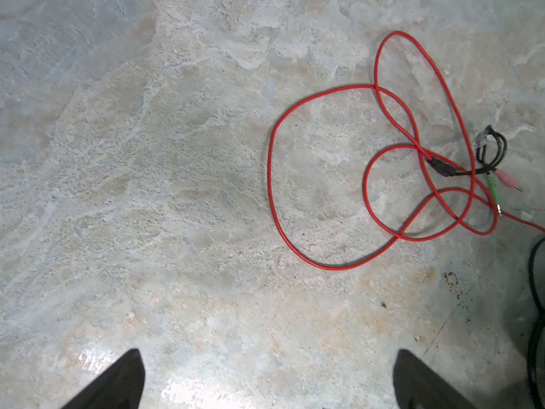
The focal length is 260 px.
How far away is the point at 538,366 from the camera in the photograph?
0.299m

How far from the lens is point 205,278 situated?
0.210m

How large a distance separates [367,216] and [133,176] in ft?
0.702

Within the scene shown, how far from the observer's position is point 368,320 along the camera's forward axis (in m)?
0.247

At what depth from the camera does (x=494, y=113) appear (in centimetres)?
32.7

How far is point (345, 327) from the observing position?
0.785ft

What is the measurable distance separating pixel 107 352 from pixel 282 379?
13.9 cm

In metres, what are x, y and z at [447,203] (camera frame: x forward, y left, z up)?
(0.290, -0.192, 0.001)

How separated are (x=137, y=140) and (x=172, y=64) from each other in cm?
6.9

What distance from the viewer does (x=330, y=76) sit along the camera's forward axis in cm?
26.7

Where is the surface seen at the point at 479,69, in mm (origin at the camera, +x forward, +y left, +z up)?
(329, -254, 154)

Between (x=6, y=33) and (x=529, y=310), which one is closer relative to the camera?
(x=6, y=33)

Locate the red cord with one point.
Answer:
[273,166]

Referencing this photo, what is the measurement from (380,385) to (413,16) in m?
0.372

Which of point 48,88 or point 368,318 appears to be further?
point 368,318

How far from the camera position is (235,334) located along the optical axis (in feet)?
0.693

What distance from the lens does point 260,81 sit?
24.5cm
